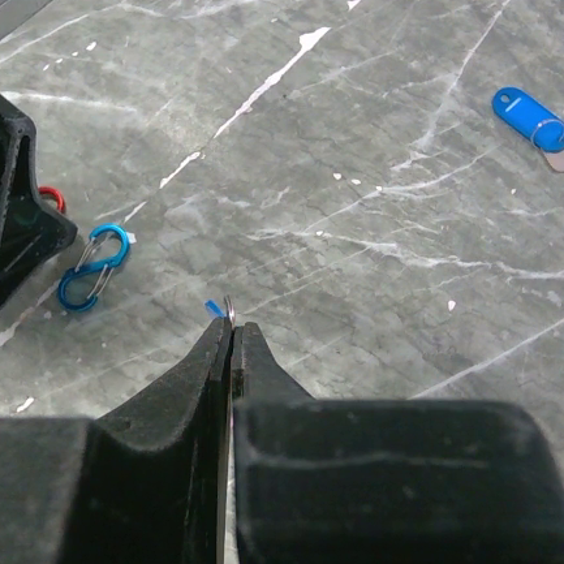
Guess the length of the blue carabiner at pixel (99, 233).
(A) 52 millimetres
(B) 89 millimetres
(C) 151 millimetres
A
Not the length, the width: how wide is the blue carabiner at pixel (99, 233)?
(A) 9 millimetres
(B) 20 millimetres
B
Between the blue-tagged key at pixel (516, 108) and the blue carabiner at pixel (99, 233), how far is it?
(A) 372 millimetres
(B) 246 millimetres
B
